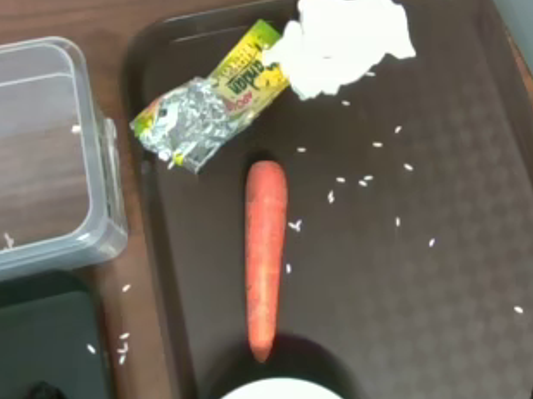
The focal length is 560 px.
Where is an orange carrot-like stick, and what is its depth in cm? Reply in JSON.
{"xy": [268, 194], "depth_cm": 38.7}
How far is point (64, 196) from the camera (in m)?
0.412
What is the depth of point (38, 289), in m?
0.387
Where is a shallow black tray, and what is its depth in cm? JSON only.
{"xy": [406, 332], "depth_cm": 39.2}
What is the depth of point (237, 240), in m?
0.406
